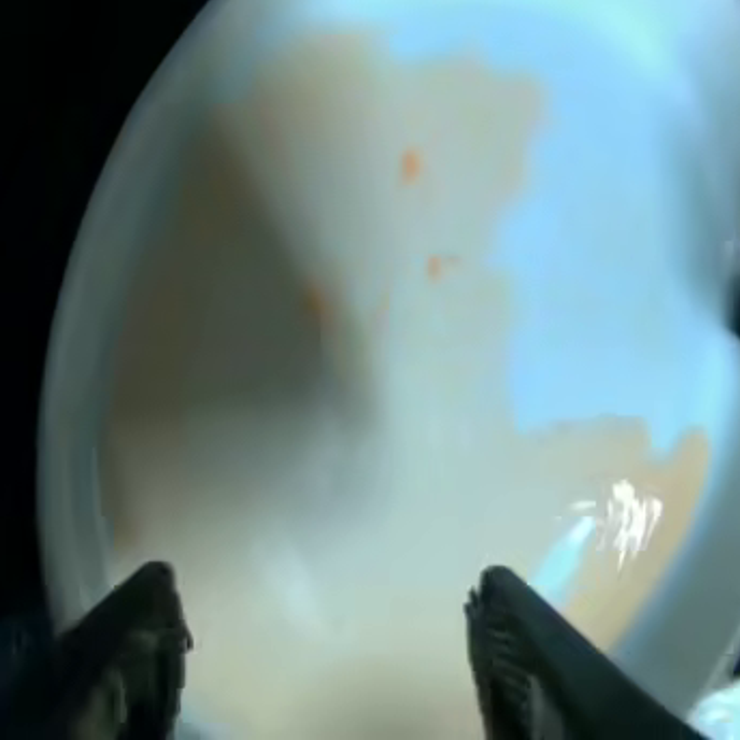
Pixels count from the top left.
[INFO] end effector approach offset of the plate at <493, 287>: 6 cm
[INFO] the plate at <493, 287> lateral side relative to the gripper: Right
[INFO] Image-frame vertical shift to point the fingers at the plate at <493, 287>: Up
